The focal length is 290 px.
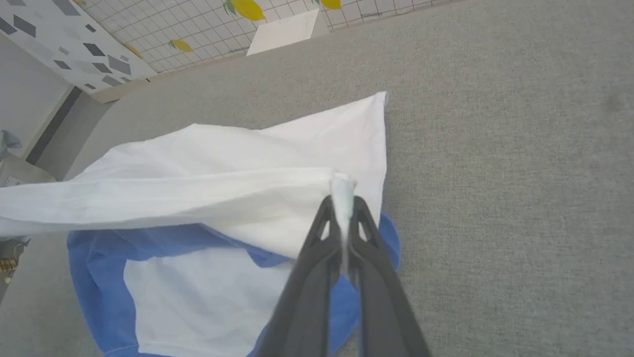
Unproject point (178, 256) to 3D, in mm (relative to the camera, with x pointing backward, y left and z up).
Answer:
(-273, 128, -72)

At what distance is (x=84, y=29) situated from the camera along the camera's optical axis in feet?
3.594

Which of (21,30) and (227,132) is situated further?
(21,30)

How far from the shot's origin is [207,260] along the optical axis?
0.257 meters

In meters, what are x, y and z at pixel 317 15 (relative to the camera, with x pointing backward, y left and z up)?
(-0.829, -0.001, 0.475)

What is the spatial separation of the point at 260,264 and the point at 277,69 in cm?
25.0

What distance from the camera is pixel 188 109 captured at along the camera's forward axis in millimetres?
408

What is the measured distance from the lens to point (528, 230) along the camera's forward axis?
0.546ft

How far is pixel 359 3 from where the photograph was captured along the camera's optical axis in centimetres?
79.7

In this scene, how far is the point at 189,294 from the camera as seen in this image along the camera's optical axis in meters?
0.249

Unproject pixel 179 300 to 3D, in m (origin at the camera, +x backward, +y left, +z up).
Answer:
(-0.250, 0.117, -0.104)

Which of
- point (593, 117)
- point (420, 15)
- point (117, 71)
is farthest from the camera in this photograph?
point (117, 71)

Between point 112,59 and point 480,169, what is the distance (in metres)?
1.505

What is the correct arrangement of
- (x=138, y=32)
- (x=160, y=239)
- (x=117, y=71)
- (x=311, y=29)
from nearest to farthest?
1. (x=160, y=239)
2. (x=311, y=29)
3. (x=138, y=32)
4. (x=117, y=71)

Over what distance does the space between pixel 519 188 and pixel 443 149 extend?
5.7cm

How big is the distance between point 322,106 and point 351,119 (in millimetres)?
60

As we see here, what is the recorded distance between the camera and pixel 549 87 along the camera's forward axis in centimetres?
20.3

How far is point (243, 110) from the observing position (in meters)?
0.348

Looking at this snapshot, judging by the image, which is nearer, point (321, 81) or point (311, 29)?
point (321, 81)

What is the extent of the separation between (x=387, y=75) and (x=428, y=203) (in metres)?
0.143

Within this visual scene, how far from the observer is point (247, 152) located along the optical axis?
0.259 metres

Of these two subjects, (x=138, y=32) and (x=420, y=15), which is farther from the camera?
(x=138, y=32)

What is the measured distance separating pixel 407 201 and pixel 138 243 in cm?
26.0
